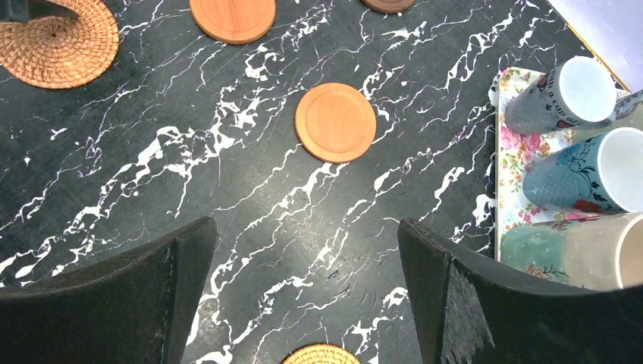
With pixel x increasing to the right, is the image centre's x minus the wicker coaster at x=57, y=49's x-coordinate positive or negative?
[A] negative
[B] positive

B

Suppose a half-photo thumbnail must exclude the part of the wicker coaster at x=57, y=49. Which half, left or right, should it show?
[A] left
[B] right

B

